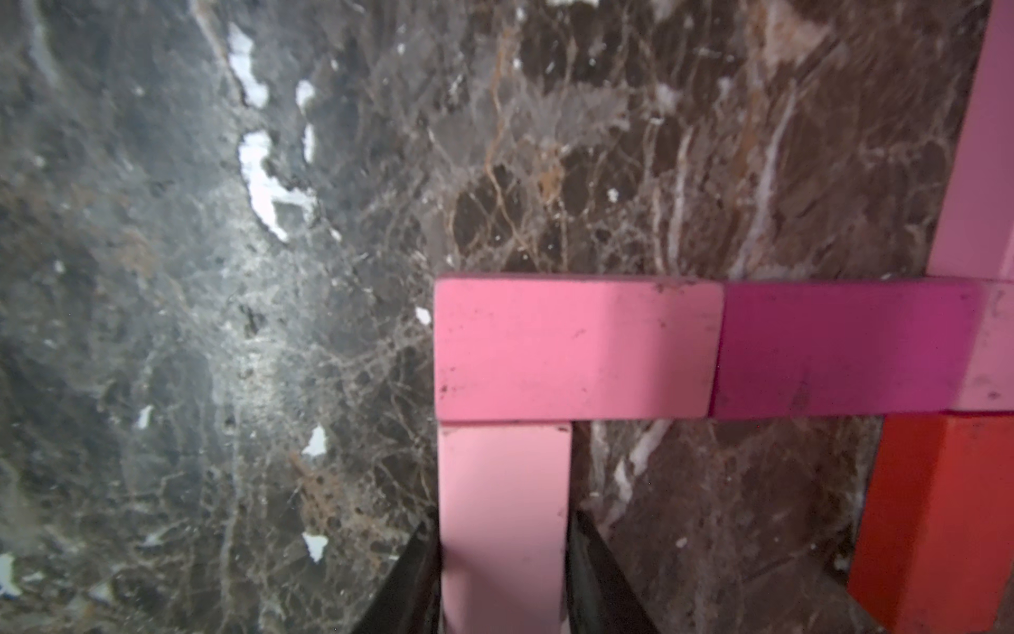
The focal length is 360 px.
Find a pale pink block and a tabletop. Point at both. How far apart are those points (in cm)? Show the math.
Pale pink block: at (505, 472), depth ≈ 8.0 cm
Tabletop: at (191, 329), depth ≈ 8.3 cm
Offset across the image ≈ 7.9 cm
Depth offset = 8.3 - 8.0 = 0.3 cm
Total distance = sqrt(offset across the image^2 + depth offset^2) = sqrt(7.9^2 + 0.3^2) = 7.9 cm
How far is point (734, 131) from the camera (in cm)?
8.2
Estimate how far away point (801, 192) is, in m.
0.086
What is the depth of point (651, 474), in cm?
9.9
